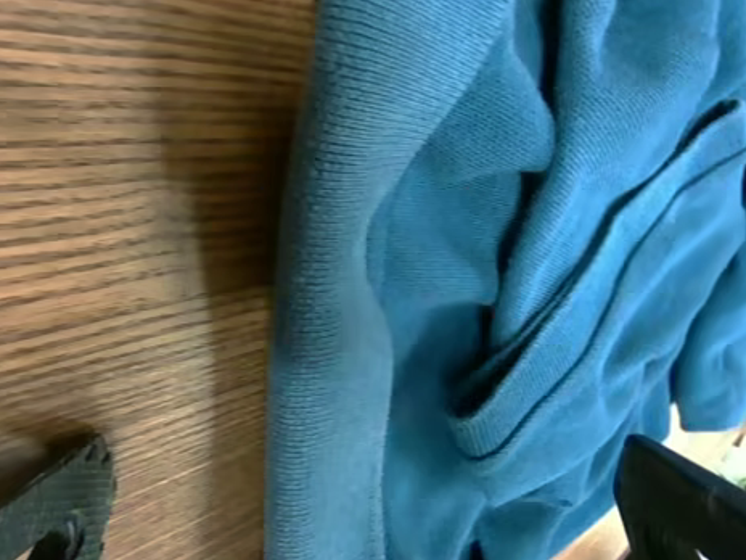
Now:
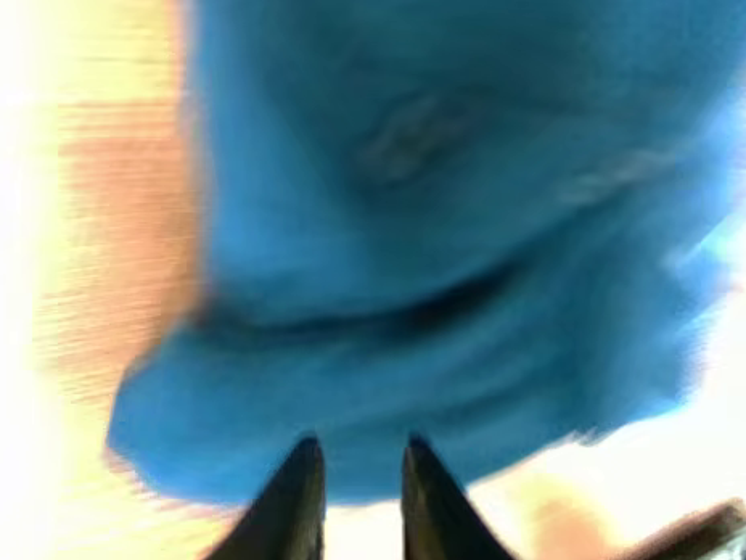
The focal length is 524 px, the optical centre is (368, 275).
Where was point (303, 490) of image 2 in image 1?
on the gripper
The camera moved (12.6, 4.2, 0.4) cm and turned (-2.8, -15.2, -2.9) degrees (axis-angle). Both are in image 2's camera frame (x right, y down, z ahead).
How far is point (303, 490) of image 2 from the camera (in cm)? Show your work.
Same point in image 1: it moves with the camera, so can't triangulate
Estimated depth ≈ 7.3 cm
